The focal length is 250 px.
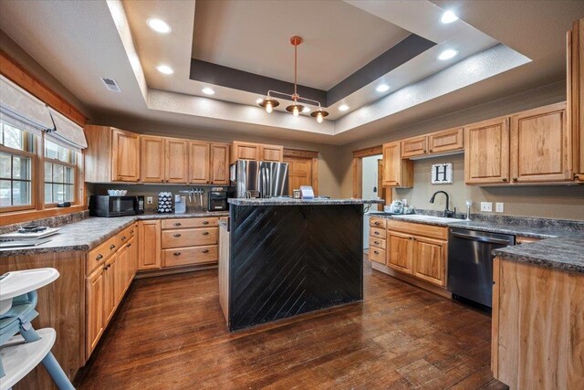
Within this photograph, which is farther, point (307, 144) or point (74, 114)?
point (307, 144)

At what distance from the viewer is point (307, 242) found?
8.29 ft

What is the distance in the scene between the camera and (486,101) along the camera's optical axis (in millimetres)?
3111

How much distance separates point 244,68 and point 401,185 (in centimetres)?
287

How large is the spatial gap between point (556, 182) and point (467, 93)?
1.25m

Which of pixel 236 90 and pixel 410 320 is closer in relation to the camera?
pixel 410 320

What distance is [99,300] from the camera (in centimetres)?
188

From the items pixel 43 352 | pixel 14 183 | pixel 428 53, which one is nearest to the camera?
pixel 43 352

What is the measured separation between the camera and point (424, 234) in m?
3.14

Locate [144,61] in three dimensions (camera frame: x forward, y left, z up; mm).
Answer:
(2725, 1606, 1452)

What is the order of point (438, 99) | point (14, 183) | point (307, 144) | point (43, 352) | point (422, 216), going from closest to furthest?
1. point (43, 352)
2. point (14, 183)
3. point (438, 99)
4. point (422, 216)
5. point (307, 144)

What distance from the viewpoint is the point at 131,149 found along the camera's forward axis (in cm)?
371

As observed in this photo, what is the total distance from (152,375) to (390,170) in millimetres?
3849

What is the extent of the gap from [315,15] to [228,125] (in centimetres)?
236

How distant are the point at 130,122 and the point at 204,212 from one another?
6.05 ft

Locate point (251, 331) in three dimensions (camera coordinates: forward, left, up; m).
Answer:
(2.23, 0.36, -1.22)

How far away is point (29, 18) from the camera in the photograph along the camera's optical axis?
1670 mm

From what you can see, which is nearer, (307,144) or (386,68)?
(386,68)

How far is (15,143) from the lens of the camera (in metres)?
2.12

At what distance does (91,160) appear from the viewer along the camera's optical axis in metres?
3.44

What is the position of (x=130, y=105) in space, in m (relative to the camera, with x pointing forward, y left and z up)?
(3.38, 2.18, 1.21)

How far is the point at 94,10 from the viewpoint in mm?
1613

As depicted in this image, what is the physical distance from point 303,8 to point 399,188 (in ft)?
10.3
